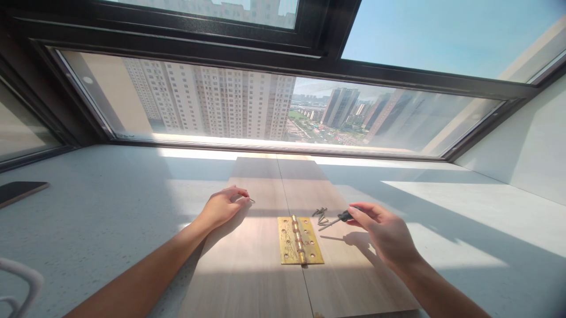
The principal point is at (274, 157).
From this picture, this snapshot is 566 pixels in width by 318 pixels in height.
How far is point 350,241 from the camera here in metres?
0.279

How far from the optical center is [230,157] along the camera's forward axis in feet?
1.886

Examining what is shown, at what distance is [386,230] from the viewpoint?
8.28 inches

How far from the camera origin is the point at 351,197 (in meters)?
0.409

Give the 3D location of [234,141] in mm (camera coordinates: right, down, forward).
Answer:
(-230, -120, 800)

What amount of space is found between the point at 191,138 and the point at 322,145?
780 mm

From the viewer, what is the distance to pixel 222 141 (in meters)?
0.770

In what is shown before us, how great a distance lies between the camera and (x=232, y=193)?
31.0 centimetres

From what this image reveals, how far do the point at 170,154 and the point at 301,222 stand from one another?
0.592 meters

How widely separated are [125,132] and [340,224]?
3.224 feet

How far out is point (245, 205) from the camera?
1.064 feet

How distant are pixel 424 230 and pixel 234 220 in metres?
0.458

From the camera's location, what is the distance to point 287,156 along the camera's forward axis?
619mm

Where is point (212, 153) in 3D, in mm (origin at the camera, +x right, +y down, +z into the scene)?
(-273, -22, 615)

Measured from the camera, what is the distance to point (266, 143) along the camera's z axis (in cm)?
82.9

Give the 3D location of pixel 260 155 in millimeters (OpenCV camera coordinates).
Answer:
(-58, -8, 607)
